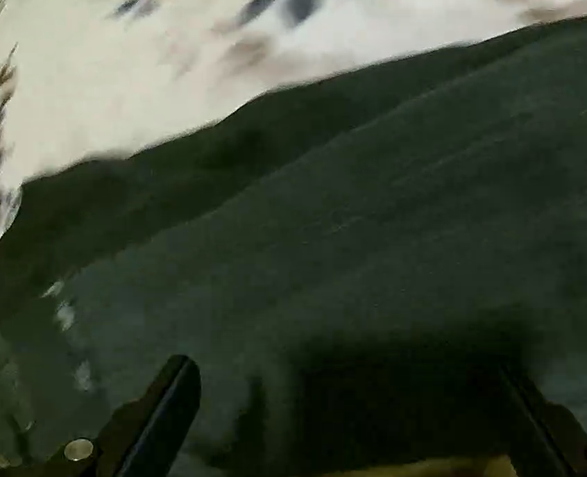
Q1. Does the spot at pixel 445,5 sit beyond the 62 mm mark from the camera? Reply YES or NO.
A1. YES

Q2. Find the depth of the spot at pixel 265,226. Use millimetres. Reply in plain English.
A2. Somewhere near 164 mm.

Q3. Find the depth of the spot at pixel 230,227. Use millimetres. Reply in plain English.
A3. It's roughly 172 mm from the lens.

